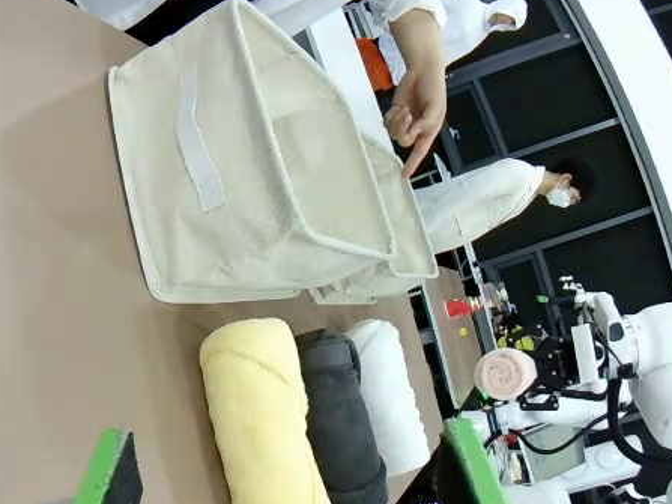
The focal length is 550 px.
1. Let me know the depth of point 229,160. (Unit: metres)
0.387 m.
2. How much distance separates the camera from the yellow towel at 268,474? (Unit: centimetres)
38.2 cm.
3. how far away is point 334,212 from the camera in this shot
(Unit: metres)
0.652 m.
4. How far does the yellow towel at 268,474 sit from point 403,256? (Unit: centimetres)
60.1 cm.
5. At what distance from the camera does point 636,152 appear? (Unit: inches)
151.9 in.
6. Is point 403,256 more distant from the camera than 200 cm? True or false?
False.
